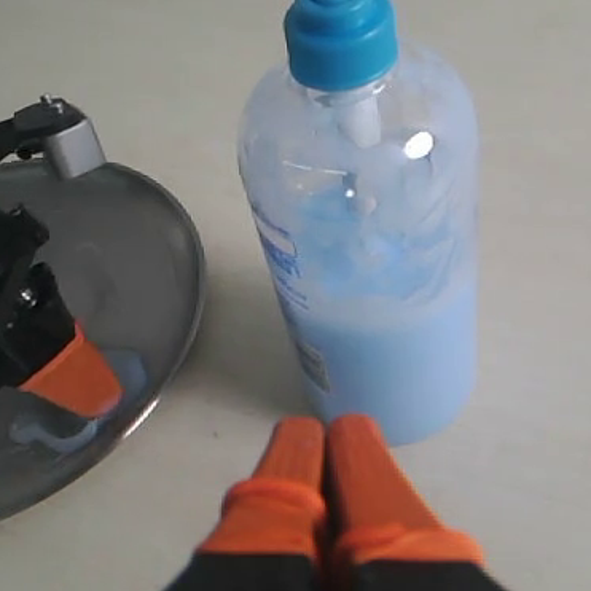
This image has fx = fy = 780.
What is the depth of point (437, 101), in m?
0.26
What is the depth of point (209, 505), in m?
0.38
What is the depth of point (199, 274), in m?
0.45
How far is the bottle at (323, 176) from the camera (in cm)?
27.4
